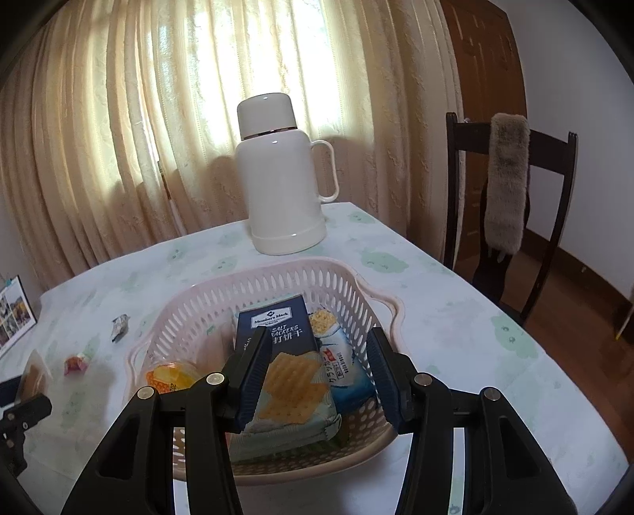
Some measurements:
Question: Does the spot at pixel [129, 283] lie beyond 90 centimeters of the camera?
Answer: No.

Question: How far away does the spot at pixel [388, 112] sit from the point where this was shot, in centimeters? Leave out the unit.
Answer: 81.7

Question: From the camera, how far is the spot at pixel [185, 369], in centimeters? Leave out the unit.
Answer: 11.7

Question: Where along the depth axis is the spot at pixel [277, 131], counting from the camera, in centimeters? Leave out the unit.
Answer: 29.8

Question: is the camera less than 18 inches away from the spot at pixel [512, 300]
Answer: No.

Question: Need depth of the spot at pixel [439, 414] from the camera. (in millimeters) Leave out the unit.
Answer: 58

